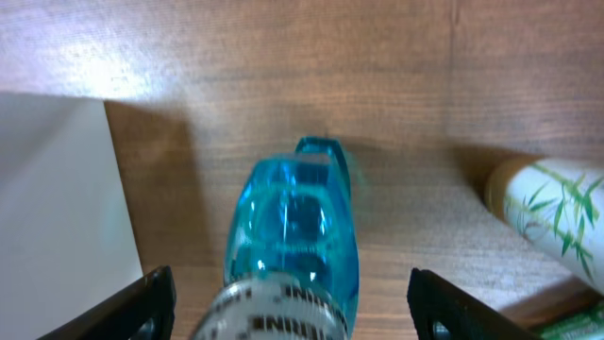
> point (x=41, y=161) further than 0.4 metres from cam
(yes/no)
No
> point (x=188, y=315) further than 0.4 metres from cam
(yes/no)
No
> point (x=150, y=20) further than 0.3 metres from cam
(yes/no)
No
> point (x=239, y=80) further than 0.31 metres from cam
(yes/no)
No
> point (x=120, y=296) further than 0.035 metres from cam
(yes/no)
Yes
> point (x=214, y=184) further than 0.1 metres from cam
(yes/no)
Yes
